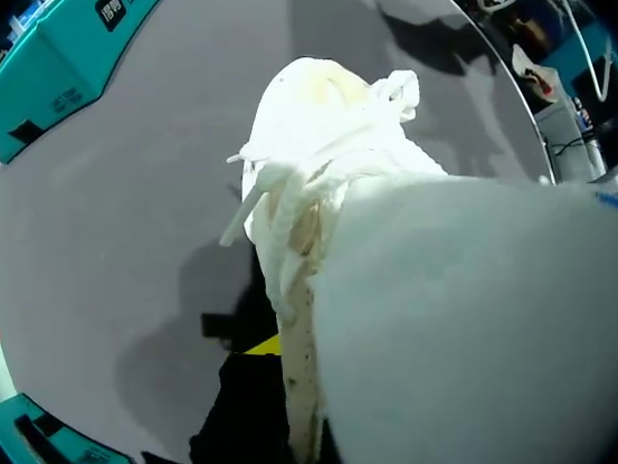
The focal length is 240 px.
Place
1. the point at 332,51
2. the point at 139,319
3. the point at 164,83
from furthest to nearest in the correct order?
the point at 332,51 → the point at 164,83 → the point at 139,319

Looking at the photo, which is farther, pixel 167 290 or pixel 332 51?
pixel 332 51

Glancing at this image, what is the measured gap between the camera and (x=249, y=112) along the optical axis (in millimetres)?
165

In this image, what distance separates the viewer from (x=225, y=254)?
0.150m

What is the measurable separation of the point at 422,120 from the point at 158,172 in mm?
229

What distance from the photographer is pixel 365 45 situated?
0.189 metres

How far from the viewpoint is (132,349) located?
13.1 centimetres

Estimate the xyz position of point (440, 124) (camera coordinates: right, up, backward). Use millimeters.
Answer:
(126, 105, -185)

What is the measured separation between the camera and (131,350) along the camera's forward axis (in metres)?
0.131

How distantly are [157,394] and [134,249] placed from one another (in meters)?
0.120

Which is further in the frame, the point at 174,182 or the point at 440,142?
the point at 440,142

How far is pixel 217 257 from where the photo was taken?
0.149 m

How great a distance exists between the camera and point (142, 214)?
0.480 ft

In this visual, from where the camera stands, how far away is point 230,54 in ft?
0.562

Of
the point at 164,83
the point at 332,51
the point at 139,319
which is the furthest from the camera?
the point at 332,51

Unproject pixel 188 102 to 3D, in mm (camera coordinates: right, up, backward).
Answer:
(-102, 112, -161)

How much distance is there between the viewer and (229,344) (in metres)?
0.143

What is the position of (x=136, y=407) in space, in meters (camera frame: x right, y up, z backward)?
(-0.155, -0.154, -0.122)

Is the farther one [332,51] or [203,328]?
[332,51]

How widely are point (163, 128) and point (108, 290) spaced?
14.0 centimetres

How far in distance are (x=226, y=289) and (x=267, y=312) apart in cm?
3.2

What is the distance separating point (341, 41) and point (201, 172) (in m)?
0.194

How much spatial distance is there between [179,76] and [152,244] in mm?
158
